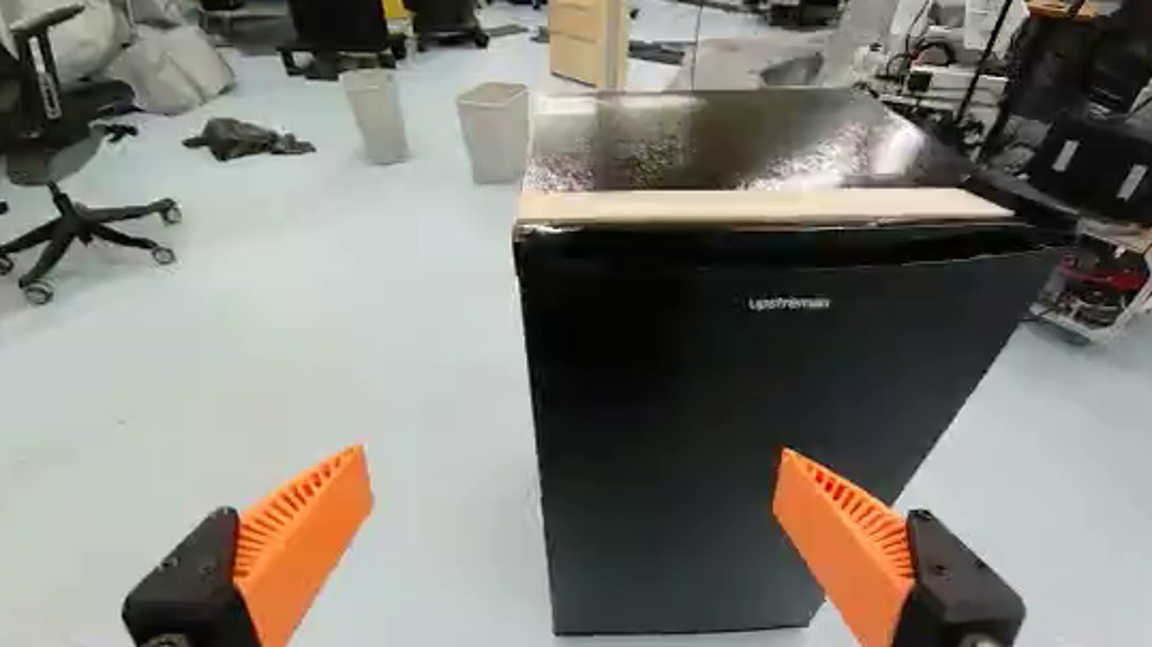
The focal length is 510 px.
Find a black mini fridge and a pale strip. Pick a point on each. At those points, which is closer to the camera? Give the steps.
Black mini fridge: pixel (729, 378), depth ≈ 49.9 cm
Pale strip: pixel (765, 206), depth ≈ 44.2 cm
Comparison: 44.2 < 49.9
Closer: pale strip
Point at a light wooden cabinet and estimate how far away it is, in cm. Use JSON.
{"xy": [587, 35], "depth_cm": 330.2}
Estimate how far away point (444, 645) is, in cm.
87.5
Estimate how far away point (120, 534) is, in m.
1.03
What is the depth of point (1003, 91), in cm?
195.7
